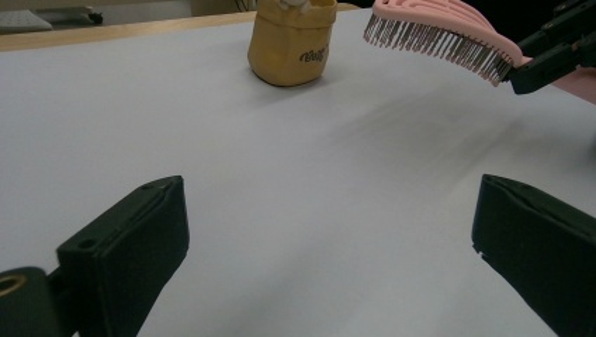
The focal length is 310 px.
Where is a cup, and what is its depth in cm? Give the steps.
Pixel: (293, 42)
Opposite edges: (253, 32), (327, 47)
Apparent size = √((327 − 253)² + (47 − 32)²) = 76 px
True size ≈ 7.4 cm
Depth = focal length × true size / apparent size = 310 × 7.4 / 76 = 30.2 cm
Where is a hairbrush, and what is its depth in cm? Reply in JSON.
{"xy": [443, 38], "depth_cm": 22.8}
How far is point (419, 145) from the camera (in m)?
0.273
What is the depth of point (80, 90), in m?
0.256
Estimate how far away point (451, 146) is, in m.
0.280
